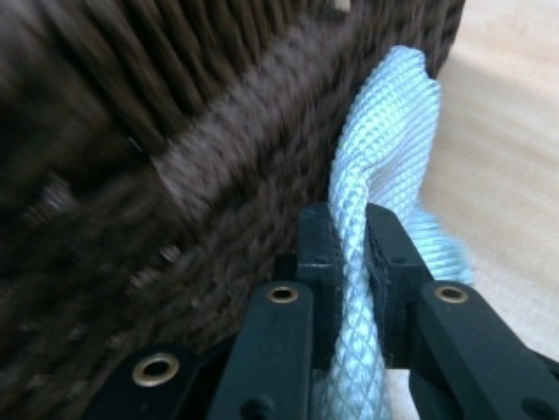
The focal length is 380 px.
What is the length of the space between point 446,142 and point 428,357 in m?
0.127

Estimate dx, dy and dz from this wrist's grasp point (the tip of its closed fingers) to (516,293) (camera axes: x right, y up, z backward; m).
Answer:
(0.068, -0.024, -0.020)

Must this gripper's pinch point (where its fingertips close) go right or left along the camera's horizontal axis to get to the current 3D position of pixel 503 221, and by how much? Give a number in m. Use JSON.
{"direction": "right", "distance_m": 0.072}

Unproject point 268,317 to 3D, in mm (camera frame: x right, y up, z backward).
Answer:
(-2, -18, -64)

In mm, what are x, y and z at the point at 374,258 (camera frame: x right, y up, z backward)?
(21, -11, -83)

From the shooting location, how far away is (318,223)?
9.2 cm

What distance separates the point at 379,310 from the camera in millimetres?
79

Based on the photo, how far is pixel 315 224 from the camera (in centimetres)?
9.2

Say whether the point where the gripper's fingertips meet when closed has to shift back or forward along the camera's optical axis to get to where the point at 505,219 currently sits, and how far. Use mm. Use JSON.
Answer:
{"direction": "forward", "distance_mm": 34}

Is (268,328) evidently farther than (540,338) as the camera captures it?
No

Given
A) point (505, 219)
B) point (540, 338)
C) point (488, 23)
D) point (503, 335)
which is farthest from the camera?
point (488, 23)

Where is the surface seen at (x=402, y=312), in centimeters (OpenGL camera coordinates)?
(2.5, -2.1, -7.6)

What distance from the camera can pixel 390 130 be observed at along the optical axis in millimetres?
110

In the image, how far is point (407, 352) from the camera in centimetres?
7.7

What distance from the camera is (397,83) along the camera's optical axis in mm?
118

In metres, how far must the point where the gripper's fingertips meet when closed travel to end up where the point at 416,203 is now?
0.058

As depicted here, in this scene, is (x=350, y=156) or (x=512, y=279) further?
(x=512, y=279)

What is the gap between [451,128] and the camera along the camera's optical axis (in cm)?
17.2

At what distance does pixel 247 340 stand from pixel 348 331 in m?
0.028

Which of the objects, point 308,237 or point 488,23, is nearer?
point 308,237

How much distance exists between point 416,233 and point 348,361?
78 millimetres

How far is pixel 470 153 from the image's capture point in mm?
164

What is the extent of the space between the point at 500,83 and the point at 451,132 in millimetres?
41

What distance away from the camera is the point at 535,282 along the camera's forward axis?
0.433 feet

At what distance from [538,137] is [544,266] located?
6.3 cm

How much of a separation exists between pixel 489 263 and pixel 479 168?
4.4cm

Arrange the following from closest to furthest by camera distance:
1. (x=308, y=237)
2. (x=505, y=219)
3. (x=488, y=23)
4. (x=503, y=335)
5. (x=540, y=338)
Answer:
(x=503, y=335) → (x=308, y=237) → (x=540, y=338) → (x=505, y=219) → (x=488, y=23)
